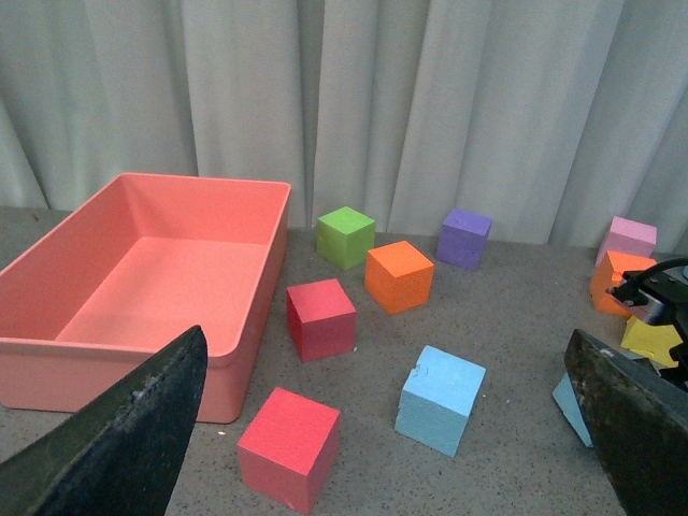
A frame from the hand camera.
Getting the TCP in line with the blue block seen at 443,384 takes 7.7 centimeters right and 20.8 centimeters down.
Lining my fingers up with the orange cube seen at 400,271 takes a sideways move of 5.9 centimeters right.
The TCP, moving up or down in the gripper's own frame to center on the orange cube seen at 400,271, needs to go 19.7 centimeters down.
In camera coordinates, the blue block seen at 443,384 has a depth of 37.0 centimeters.
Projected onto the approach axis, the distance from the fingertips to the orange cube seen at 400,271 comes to 36.1 centimeters.
